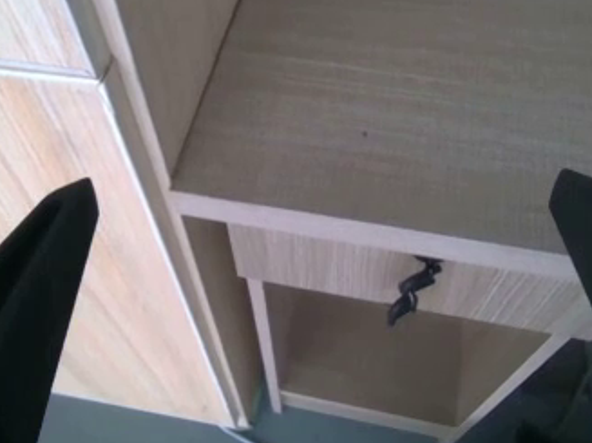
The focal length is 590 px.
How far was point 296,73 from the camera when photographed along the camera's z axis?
43.1 cm

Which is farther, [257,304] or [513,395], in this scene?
[513,395]

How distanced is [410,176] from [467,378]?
54.3cm

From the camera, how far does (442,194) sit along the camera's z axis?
1.240 feet

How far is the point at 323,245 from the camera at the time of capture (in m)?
0.42

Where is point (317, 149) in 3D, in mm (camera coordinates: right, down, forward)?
(14, -48, 396)

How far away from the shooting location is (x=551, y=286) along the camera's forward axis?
1.371 ft

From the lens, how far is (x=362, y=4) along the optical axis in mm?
470

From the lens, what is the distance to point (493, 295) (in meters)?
0.45

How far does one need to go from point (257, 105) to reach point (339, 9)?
0.388ft

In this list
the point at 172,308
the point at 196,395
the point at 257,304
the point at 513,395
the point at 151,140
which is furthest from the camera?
the point at 513,395

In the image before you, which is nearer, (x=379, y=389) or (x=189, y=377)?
(x=189, y=377)

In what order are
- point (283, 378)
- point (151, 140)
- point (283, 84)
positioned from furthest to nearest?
1. point (283, 378)
2. point (283, 84)
3. point (151, 140)

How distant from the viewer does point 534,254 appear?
359 mm

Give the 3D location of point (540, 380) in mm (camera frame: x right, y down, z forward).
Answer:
(415, 272, 1021)

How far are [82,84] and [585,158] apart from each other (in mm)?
316

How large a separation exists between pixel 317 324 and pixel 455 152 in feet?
1.96

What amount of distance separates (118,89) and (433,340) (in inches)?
29.84

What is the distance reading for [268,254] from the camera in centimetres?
45.3

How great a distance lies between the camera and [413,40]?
45.1 centimetres

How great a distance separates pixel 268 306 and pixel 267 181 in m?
0.26

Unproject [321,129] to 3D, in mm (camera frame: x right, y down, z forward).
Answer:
(17, -63, 405)

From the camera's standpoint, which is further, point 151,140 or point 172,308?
point 172,308
